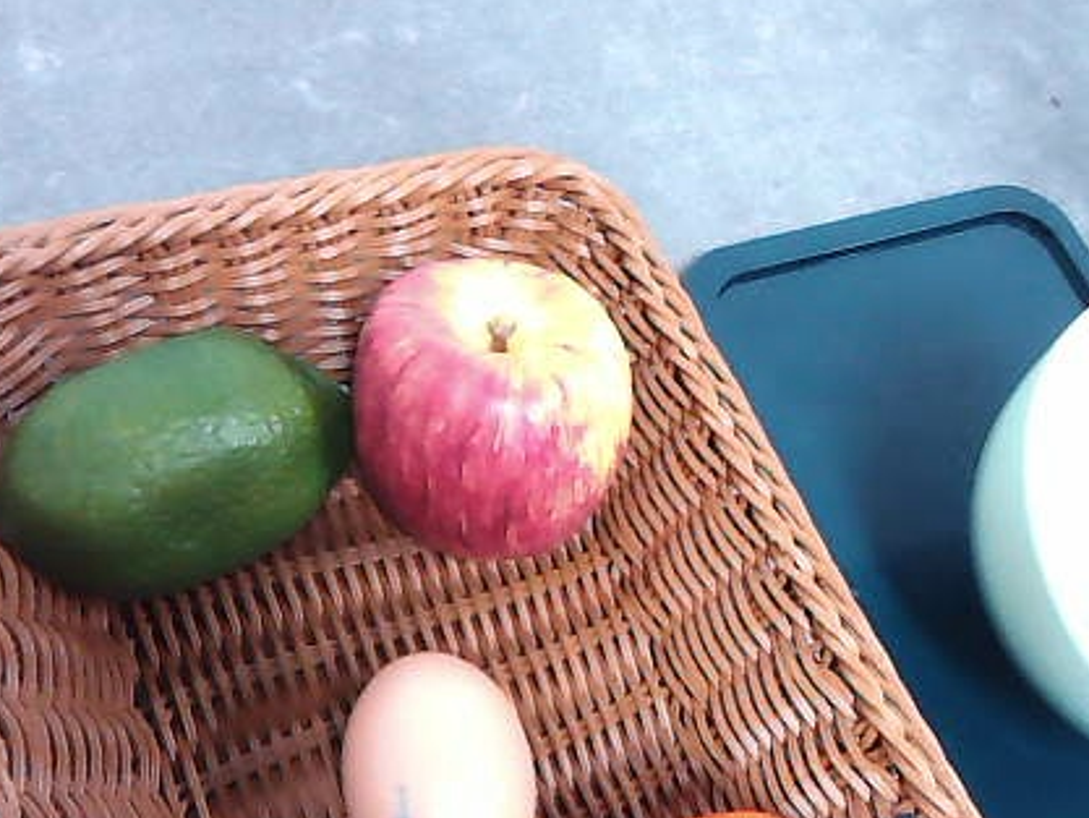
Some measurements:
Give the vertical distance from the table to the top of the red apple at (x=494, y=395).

Its top is 8.3 cm up.

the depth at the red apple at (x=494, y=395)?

Somewhere near 27.6 cm.

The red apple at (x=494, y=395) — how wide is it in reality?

6.7 cm or so.

